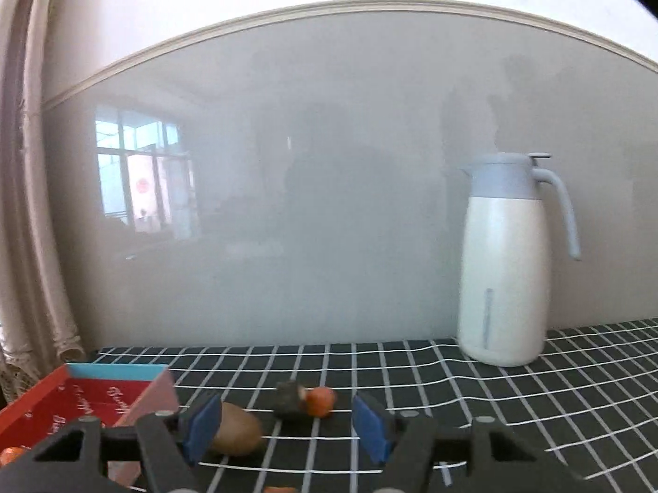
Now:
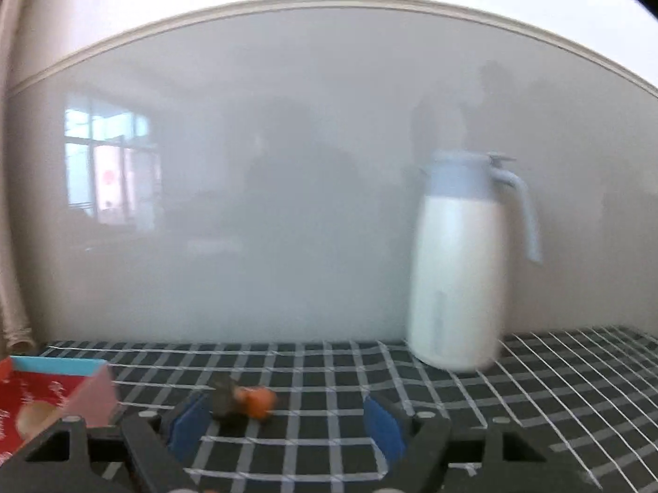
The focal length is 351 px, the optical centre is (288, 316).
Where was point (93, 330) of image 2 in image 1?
[142, 336]
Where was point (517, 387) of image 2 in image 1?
[563, 381]
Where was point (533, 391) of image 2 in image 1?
[578, 385]
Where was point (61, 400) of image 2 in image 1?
[120, 405]
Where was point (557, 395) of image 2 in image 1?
[601, 389]
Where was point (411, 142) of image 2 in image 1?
[452, 142]
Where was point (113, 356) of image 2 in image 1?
[170, 361]
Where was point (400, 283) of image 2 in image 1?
[447, 282]
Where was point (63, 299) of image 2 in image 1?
[112, 307]
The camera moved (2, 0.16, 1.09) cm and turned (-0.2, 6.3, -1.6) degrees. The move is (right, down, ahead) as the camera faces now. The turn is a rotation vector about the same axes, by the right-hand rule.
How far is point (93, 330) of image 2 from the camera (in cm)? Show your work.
Same point in image 1: (142, 336)
Lens distortion: too large to triangulate
Estimated depth ≈ 57.2 cm
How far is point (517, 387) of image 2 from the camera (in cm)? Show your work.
Same point in image 1: (563, 381)
Lens distortion: too large to triangulate
Estimated depth ≈ 34.8 cm
